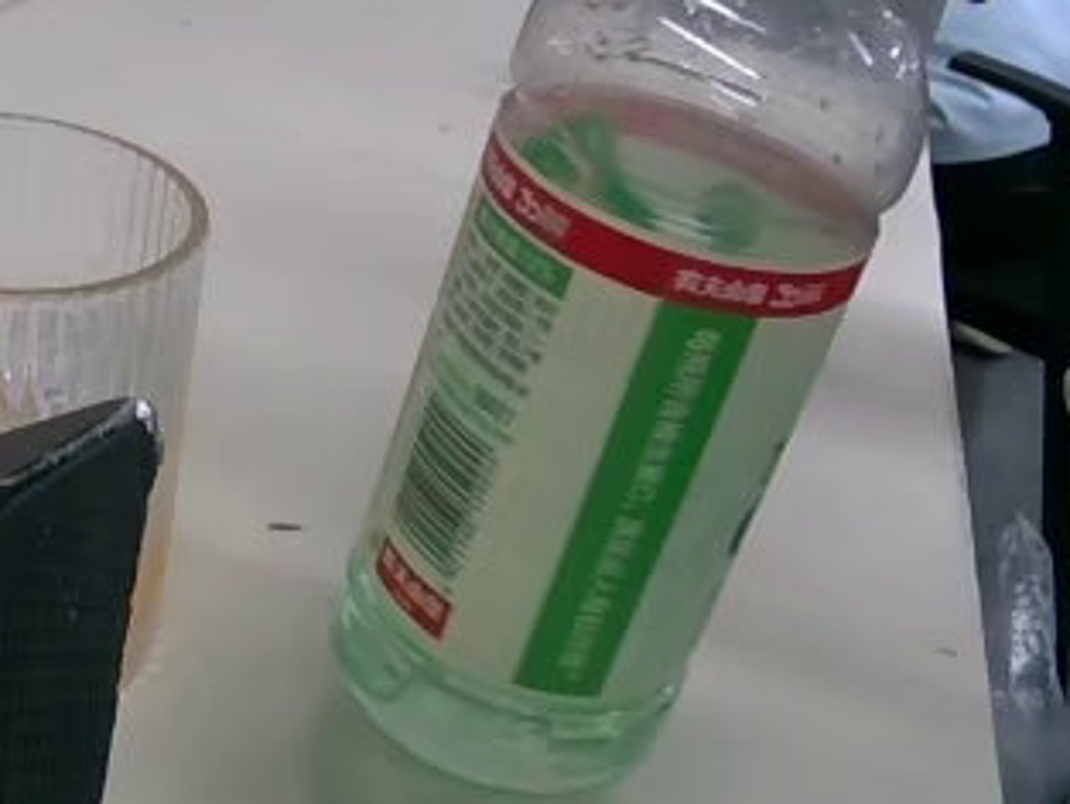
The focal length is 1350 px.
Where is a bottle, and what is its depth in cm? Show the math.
Pixel: (709, 128)
Endpoints: (519, 42), (883, 207)
Apparent size = sqrt((883 - 519)^2 + (207 - 42)^2) = 400 px
Physical size ≈ 5.6 cm
Depth = focal length * physical size / apparent size = 1350 * 5.6 / 400 = 18.9 cm
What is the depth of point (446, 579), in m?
0.21
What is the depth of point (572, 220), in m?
0.18
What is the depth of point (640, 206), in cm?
18.0
